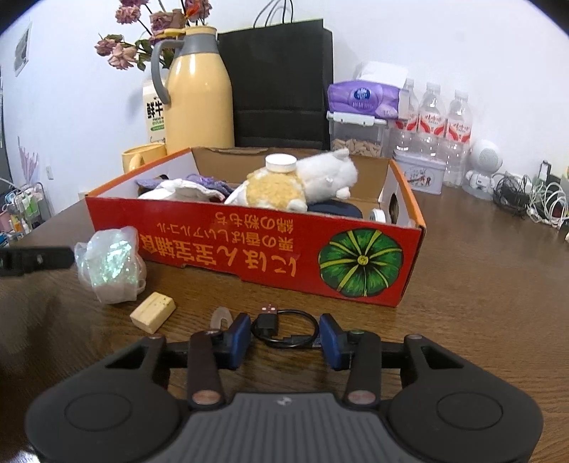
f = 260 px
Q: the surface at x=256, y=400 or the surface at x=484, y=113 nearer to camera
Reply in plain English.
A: Looking at the surface at x=256, y=400 and the surface at x=484, y=113, what sits nearer the lens is the surface at x=256, y=400.
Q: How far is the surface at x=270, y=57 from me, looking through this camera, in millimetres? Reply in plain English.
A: The z-distance from the camera to the surface at x=270, y=57 is 426 mm.
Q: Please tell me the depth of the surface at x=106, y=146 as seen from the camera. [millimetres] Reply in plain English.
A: The surface at x=106, y=146 sits 819 mm from the camera.
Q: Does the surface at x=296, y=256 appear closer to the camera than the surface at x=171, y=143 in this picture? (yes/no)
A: yes
